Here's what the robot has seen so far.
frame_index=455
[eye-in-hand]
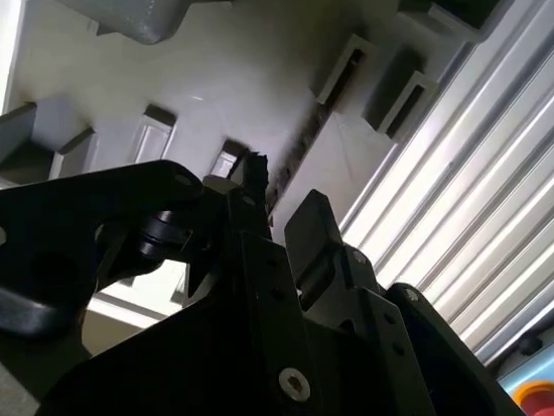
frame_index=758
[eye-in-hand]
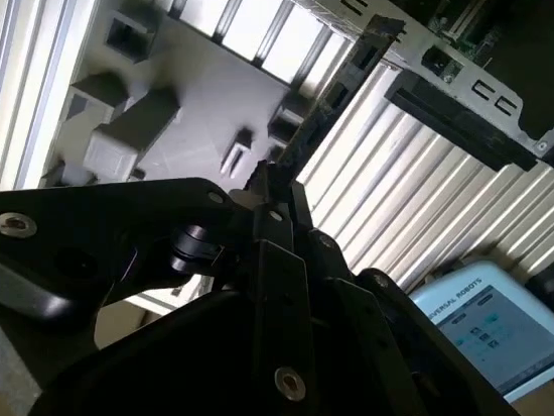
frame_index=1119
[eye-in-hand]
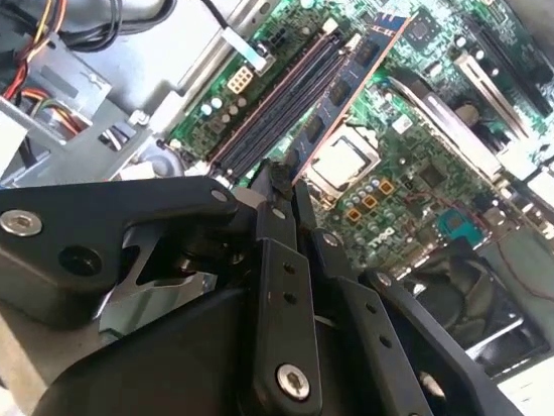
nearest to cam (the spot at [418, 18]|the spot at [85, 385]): The spot at [85, 385]
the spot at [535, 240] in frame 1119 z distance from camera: 12 inches
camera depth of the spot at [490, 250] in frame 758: 17 inches
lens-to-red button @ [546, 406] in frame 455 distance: 11 inches
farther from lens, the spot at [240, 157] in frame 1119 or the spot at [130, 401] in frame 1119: The spot at [240, 157] in frame 1119
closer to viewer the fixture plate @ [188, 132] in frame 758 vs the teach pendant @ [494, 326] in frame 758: The fixture plate
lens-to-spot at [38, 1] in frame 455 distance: 8 inches
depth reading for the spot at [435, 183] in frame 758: 16 inches
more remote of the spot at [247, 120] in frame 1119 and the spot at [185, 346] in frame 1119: The spot at [247, 120] in frame 1119
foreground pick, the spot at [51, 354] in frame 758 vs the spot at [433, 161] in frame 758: The spot at [51, 354] in frame 758
